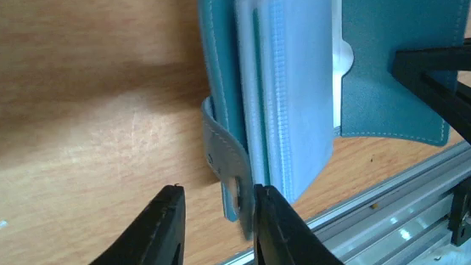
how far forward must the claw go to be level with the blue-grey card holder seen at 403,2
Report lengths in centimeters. The blue-grey card holder seen at 403,2: 10 centimeters.
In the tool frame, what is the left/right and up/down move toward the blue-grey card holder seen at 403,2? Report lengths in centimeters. It's 9 centimeters to the right and 4 centimeters up.
